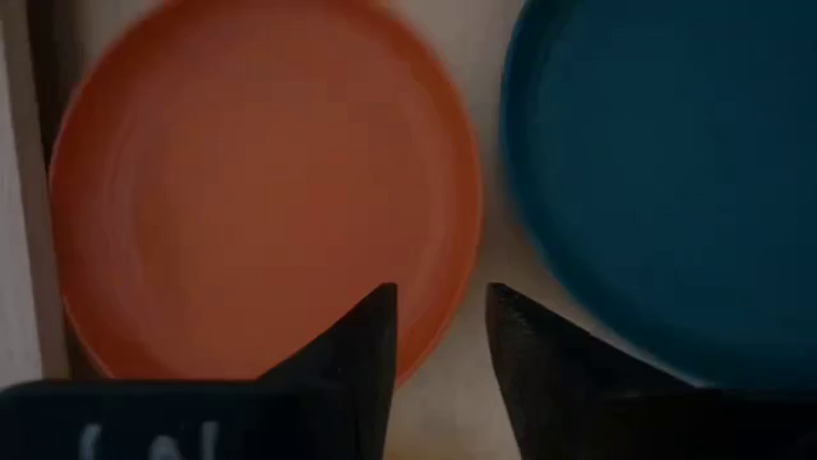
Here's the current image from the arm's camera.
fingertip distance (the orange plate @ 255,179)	13 centimeters
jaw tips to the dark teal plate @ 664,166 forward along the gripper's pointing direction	6 centimeters
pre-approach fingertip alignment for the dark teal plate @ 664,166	right: 9 centimeters; up: 3 centimeters
